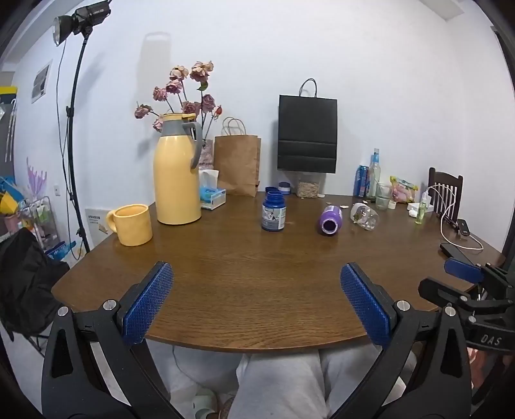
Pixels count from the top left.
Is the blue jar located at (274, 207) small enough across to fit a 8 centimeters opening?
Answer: yes
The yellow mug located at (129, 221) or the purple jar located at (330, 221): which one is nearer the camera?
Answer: yellow mug
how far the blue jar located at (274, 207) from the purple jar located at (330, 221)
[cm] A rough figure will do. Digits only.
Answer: 15
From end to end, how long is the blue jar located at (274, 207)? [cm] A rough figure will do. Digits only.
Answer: 11
